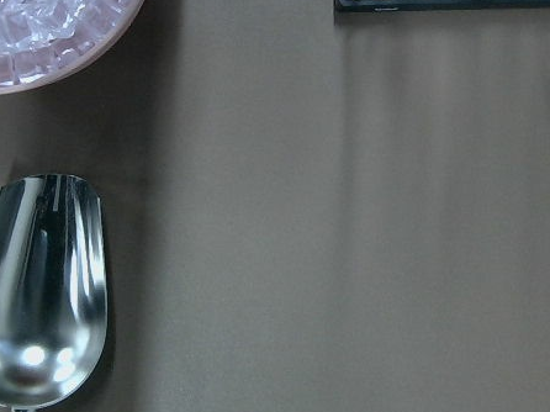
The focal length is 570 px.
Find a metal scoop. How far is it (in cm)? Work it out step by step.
Pixel: (32, 315)
Opposite edges: (6, 405), (78, 178)
Size in the image = sqrt((78 - 6)^2 + (405 - 178)^2) = 238 px
True size: about 15.0 cm
Distance = focal length * true size / size in the image = 570 * 15.0 / 238 = 35.9 cm
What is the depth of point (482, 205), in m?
0.395
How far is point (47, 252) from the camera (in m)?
0.383
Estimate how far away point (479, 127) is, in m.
0.396
